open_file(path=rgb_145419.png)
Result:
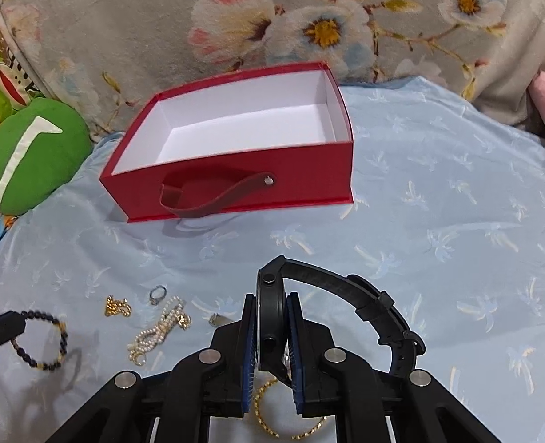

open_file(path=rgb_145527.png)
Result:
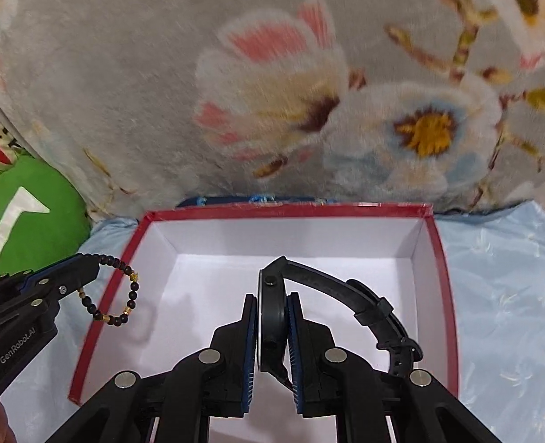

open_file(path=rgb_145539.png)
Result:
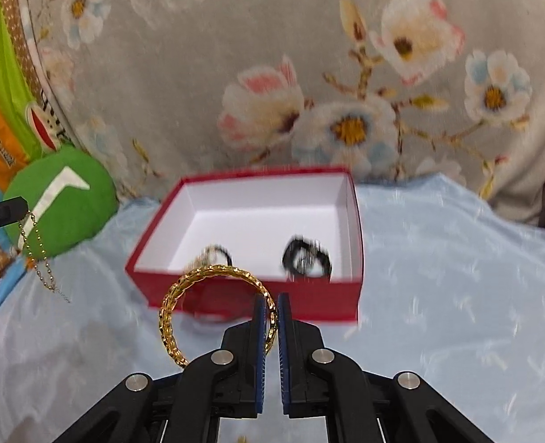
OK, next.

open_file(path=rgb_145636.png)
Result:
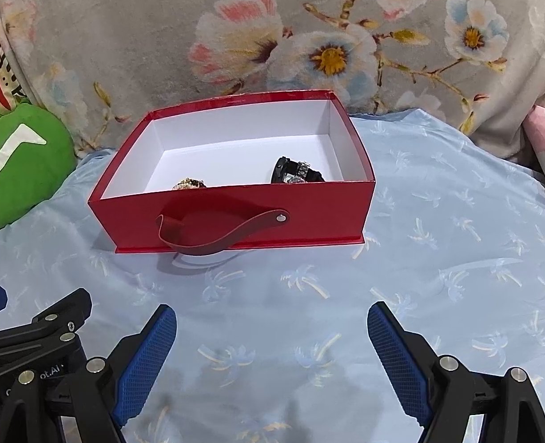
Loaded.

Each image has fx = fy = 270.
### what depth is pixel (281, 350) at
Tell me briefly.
Depth: 8.8 inches.

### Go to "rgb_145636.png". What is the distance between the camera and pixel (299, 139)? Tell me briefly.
Roughly 18.7 inches from the viewpoint.

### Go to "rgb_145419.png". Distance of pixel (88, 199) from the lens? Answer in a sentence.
It's about 17.7 inches away.

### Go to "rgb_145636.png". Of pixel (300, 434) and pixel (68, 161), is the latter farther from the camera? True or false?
True

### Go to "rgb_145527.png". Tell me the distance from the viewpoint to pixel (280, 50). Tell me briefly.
Around 8.5 inches.

